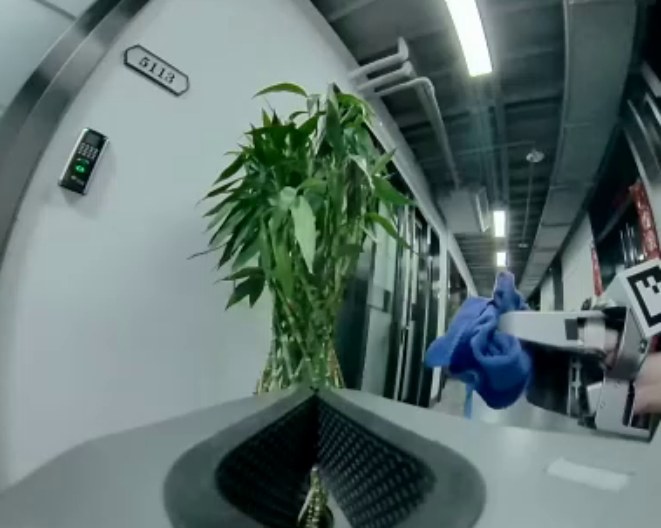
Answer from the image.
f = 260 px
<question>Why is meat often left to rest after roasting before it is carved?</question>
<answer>Resting helps the meat keep more of its juices when it is cut.</answer>
<question>Could you work out the distance between the point at column 395, row 298 and the cloth at column 483, row 349 (cm)? Round it. Reply in plain English.</question>
<answer>The distance of the point at column 395, row 298 from the cloth at column 483, row 349 is about 247 cm.</answer>
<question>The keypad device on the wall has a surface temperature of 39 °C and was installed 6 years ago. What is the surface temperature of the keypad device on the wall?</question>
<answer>The keypad device has a surface temperature of 39 °C.</answer>
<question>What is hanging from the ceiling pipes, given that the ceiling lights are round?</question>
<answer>The ceiling lights are long strips, not round.</answer>
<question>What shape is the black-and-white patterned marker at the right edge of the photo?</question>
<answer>The marker looks square.</answer>
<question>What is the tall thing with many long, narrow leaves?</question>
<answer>A leafy plant.</answer>
